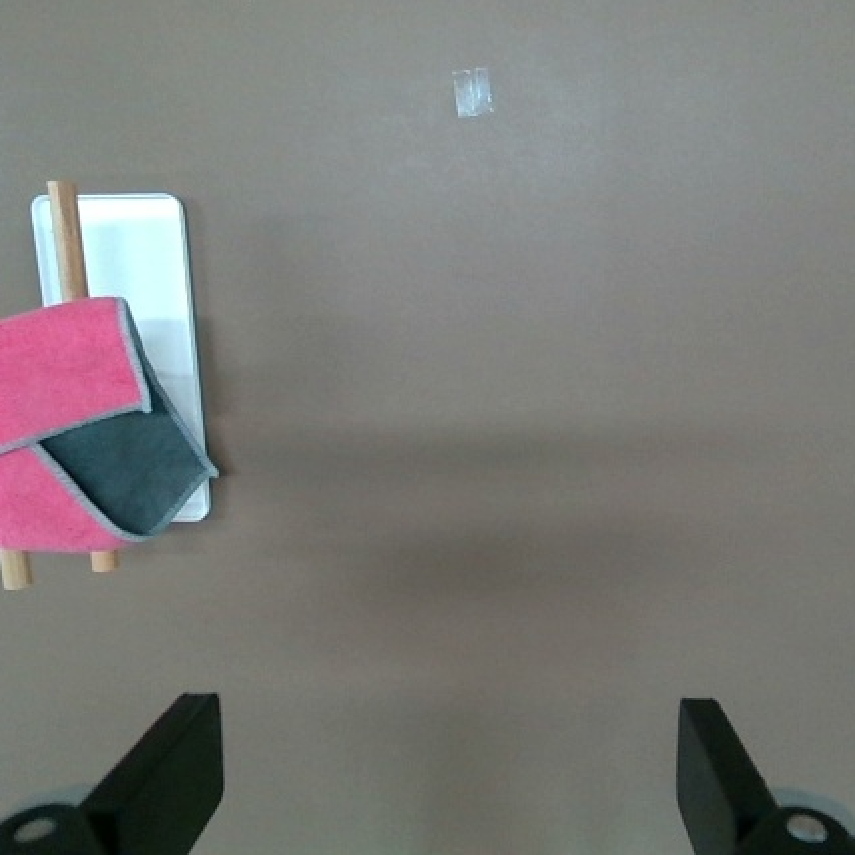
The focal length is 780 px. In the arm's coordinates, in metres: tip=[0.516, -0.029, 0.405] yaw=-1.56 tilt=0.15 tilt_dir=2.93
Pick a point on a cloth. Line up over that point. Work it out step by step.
Cloth: at (68, 435)
Where the gripper would land: (505, 373)
Offset right in the picture ~ -0.258 m
Offset up in the picture ~ -0.011 m
Picture right, in the arm's axes = (cos(yaw), sin(yaw)) = (cos(-1.56), sin(-1.56)) = (0.011, -1.000)
Picture up, in the arm's axes = (-sin(yaw), cos(yaw)) = (1.000, 0.011)
Move = offset right * picture right + offset up * picture up = -0.258 * (0.011, -1.000) + (-0.011) * (1.000, 0.011) = (-0.014, 0.258) m
Goal = tip + move = (0.516, -0.029) + (-0.014, 0.258) = (0.502, 0.229) m
Length of the move = sqrt((-0.014)**2 + 0.258**2) = 0.258 m
Already lined up (within 0.02 m)? 0.258 >= 0.02, so no
